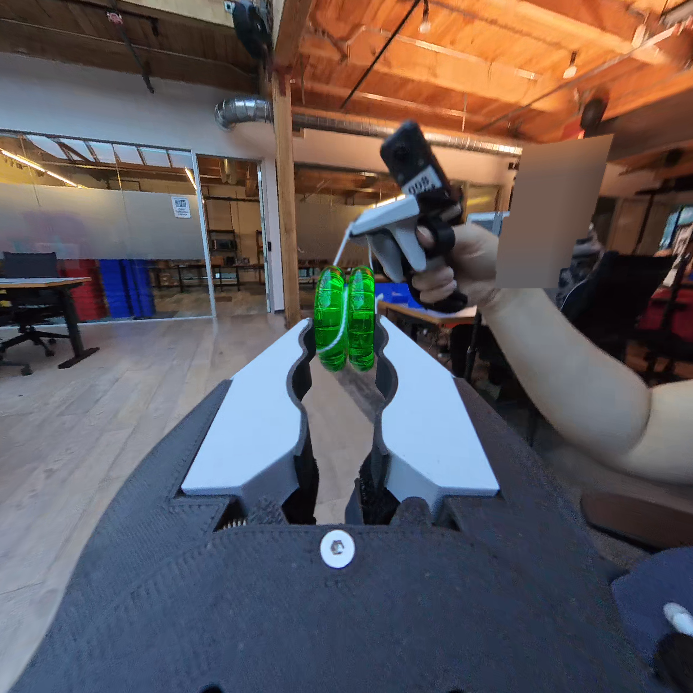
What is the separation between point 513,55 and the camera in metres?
3.752

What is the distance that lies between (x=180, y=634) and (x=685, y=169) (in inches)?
293.94

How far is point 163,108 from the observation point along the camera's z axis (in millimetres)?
3877

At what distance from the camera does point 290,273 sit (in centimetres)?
376.2

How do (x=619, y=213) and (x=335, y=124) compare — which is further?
(x=619, y=213)

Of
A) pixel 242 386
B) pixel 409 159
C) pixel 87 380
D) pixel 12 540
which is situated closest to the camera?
pixel 242 386

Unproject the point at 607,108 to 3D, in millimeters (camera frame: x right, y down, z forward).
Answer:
(3905, -3554, 4341)

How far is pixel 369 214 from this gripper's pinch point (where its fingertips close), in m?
0.109

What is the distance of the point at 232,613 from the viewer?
43 millimetres

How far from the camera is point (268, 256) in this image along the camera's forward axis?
4918 millimetres

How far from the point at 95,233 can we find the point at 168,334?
74.35 inches

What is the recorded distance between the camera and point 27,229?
3809 mm

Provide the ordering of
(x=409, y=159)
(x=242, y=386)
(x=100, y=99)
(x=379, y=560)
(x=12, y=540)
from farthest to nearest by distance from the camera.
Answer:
(x=100, y=99) → (x=12, y=540) → (x=409, y=159) → (x=242, y=386) → (x=379, y=560)

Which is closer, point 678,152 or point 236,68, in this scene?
point 236,68

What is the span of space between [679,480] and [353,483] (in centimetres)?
114.6

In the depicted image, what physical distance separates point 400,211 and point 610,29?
16.523 feet

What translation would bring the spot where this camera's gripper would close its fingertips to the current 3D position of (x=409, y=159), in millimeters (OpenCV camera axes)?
(66, -181, 150)

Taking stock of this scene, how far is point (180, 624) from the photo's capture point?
42 mm

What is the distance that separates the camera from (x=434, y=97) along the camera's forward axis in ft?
15.514

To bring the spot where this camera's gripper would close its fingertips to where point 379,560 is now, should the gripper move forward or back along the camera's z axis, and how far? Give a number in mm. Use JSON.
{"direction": "back", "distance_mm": 104}

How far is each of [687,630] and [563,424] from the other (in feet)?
0.603

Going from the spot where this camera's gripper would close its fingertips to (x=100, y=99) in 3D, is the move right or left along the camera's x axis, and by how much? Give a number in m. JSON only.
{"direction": "left", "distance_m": 3.086}

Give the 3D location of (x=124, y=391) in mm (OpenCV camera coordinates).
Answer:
(-1640, 330, 2150)

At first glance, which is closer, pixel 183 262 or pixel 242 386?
pixel 242 386

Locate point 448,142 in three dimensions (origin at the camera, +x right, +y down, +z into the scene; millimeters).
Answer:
(1562, -3110, 4438)

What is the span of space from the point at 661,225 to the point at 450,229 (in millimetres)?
7004

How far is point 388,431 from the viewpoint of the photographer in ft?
0.250
